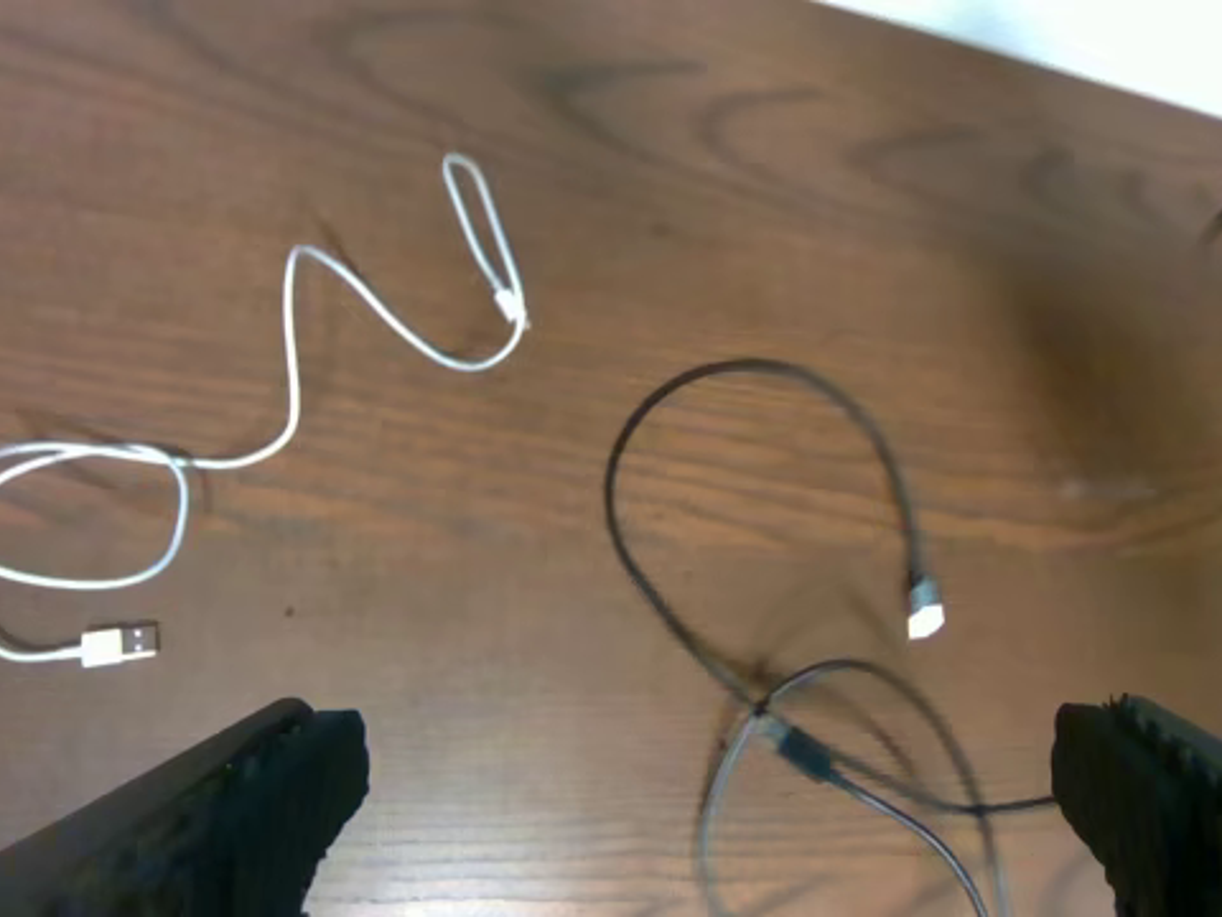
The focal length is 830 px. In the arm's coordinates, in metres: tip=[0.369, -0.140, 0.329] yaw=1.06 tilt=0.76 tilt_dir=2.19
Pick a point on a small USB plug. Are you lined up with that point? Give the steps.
Small USB plug: pixel (115, 645)
Where the gripper would land, going straight down: (449, 662)
Offset right in the picture ≈ -0.137 m
Offset up in the picture ≈ 0.006 m
Picture right, in the arm's axes = (cos(yaw), sin(yaw)) = (cos(1.06), sin(1.06)) = (0.489, 0.872)
Picture up, in the arm's axes = (-sin(yaw), cos(yaw)) = (-0.872, 0.489)
Move = offset right × picture right + offset up × picture up = -0.137 × (0.489, 0.872) + 0.006 × (-0.872, 0.489) = (-0.072, -0.117) m
Goal = tip + move = (0.369, -0.140) + (-0.072, -0.117) = (0.297, -0.257) m
Distance to move = √((-0.072)² + (-0.117)²) = 0.137 m
Lined up (within 0.02 m)? 0.137 ≥ 0.02, so no
